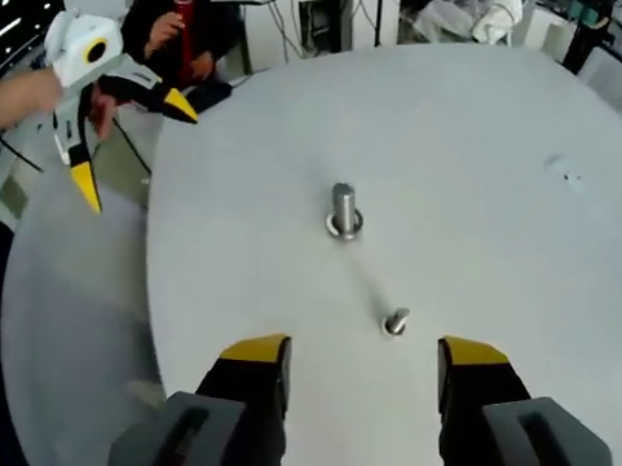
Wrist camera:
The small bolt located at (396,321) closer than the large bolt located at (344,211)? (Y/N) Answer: Y
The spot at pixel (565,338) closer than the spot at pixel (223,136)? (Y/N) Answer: Y
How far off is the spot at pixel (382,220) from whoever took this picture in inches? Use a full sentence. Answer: In this image, the depth of the spot at pixel (382,220) is roughly 11.0 in.
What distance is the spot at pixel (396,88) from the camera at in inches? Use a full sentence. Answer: From the viewpoint of this photo, the spot at pixel (396,88) is 16.1 in away.
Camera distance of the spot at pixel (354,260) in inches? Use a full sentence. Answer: The z-distance from the camera to the spot at pixel (354,260) is 10.2 in.
